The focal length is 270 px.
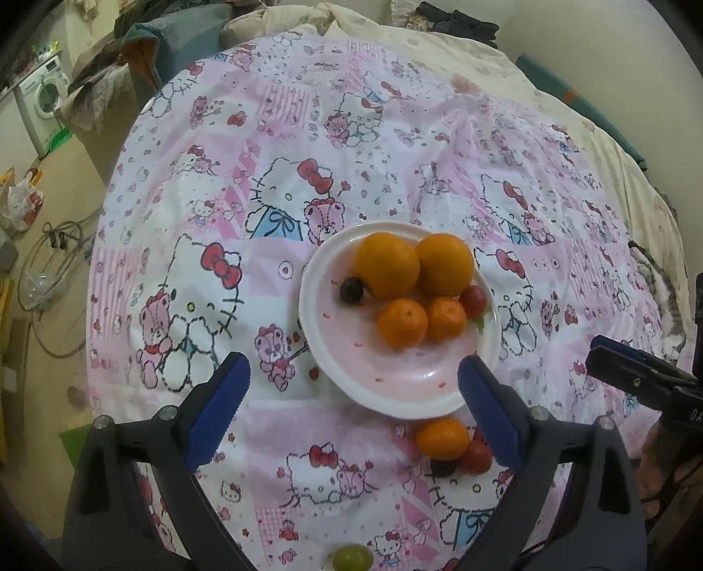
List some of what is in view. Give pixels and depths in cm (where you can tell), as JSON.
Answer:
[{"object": "mandarin", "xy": [441, 439], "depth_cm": 17.7}, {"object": "green grape", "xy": [351, 558]}, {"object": "dark grape", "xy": [351, 289], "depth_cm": 24.0}, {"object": "washing machine", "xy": [44, 92]}, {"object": "pink cartoon-cat sheet", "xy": [307, 131], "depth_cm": 35.3}, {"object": "hoop", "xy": [48, 263]}]

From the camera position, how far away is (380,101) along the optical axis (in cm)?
41.6

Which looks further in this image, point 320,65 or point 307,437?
point 320,65

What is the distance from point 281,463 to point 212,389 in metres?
0.13

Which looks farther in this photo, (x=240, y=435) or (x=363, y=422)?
(x=363, y=422)

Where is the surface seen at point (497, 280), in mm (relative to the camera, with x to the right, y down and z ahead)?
(170, -1, 286)

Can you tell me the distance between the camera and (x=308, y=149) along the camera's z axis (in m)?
0.33

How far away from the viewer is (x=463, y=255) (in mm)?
240

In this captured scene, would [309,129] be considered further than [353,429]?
Yes

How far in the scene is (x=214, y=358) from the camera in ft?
0.60

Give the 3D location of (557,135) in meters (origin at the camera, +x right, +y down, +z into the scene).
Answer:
(0.623, -0.447, 0.557)

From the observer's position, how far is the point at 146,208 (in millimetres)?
237

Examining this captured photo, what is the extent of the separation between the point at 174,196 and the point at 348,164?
21.2 centimetres

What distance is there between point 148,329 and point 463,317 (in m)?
0.28

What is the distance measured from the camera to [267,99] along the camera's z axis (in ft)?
1.11

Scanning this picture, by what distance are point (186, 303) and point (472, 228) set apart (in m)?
0.33

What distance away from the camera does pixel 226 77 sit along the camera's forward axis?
0.29 meters

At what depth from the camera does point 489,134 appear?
16.34 inches
